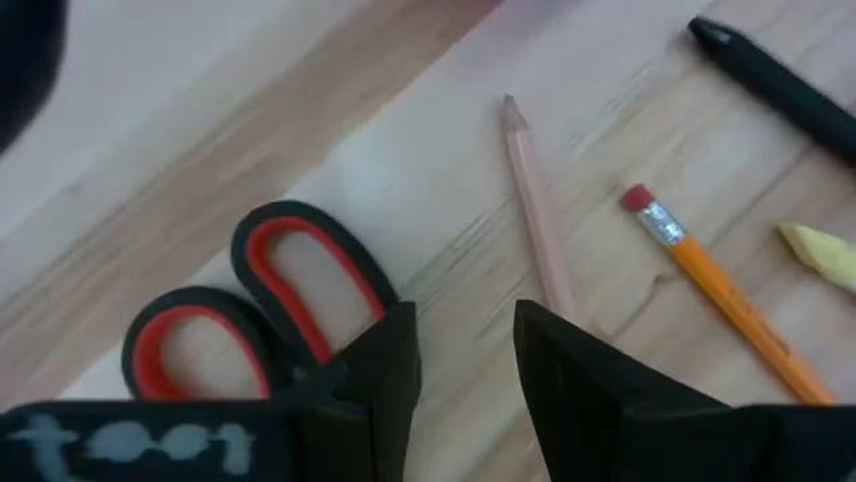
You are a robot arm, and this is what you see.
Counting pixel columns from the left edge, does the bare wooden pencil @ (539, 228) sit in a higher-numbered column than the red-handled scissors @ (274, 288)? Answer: Yes.
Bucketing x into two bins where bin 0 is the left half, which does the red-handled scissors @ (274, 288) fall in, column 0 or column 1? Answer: Column 0.
